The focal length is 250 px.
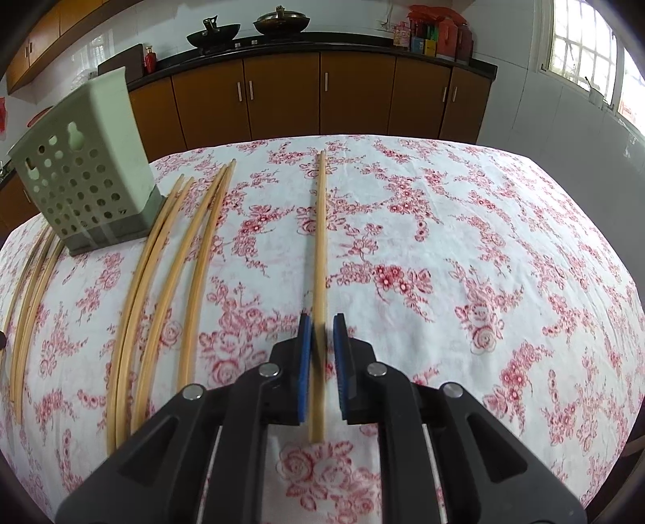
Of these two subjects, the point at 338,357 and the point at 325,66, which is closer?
the point at 338,357

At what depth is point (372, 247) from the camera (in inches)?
6.59

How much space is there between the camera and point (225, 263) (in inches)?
6.12

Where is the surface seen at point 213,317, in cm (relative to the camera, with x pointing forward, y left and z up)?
(12.9, 6.1, -3.1)

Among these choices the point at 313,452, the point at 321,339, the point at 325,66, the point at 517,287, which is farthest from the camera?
the point at 325,66

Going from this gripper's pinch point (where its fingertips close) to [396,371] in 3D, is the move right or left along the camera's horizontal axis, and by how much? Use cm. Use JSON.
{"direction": "right", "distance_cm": 2.5}

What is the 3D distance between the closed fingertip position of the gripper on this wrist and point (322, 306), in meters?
0.014

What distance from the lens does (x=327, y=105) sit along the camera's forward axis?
3.617 ft

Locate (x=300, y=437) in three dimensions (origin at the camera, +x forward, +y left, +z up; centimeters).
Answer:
(9.1, 0.9, -7.8)

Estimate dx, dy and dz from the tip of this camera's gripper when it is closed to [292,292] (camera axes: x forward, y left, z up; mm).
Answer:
(13, 18, 19)

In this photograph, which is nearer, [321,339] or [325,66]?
[321,339]

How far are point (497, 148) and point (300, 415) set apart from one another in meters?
1.809

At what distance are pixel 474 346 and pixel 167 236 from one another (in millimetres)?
230

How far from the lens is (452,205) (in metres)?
0.204

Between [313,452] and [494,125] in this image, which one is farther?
[494,125]

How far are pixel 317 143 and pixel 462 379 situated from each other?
0.279 m

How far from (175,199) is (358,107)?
1.257 metres

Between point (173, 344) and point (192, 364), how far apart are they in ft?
0.061

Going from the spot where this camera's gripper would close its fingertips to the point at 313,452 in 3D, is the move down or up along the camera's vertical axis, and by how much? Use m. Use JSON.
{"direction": "down", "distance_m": 0.047}

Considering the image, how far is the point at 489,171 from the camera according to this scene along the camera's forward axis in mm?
270

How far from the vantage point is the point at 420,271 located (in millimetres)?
153

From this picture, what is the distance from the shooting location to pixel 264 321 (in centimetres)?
12.9

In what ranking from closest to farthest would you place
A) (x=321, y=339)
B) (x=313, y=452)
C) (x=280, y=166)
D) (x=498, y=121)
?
(x=313, y=452), (x=321, y=339), (x=280, y=166), (x=498, y=121)

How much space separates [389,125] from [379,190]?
4.284 feet

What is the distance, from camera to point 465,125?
126.3 cm

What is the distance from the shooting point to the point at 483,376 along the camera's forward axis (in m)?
0.105

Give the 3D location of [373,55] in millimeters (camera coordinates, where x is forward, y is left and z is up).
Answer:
(907, -263, 1050)
